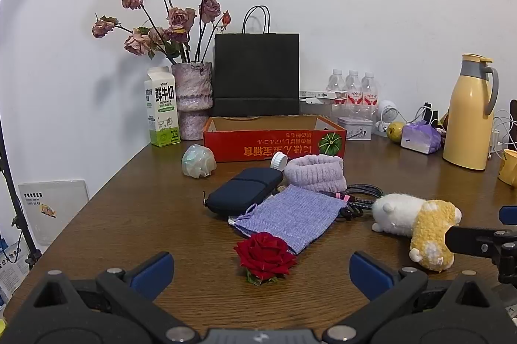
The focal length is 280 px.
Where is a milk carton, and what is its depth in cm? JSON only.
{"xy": [159, 87], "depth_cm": 70.5}
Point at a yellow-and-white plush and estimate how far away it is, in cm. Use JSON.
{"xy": [436, 215], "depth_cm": 27.1}
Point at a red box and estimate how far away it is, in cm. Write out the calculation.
Position in the image: (237, 139)
Edges: (204, 139), (345, 136)
Apparent span = √((345 − 204)² + (139 − 136)²) = 141 px
Actual span ≈ 32.1 cm
Depth = focal length × actual span / apparent span = 280 × 32.1 / 141 = 63.7 cm
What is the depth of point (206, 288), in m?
0.254
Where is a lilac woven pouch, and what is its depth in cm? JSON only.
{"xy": [297, 215], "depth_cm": 36.2}
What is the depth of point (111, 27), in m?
0.605
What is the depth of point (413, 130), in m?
0.719
